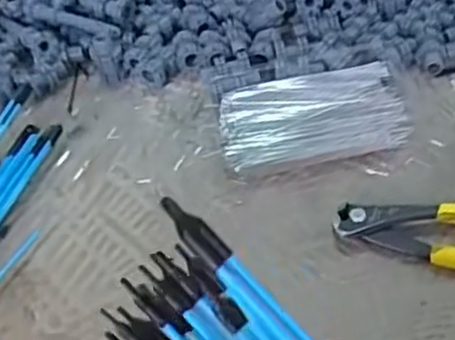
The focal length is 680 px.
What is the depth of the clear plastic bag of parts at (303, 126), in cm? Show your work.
Edges: (220, 136), (406, 100)
Actual size ≈ 13.7 cm
Size in the image = √((406 - 220)² + (136 - 100)²) = 189 px
Depth = focal length · actual size / size in the image = 680 · 13.7 / 189 = 49.3 cm
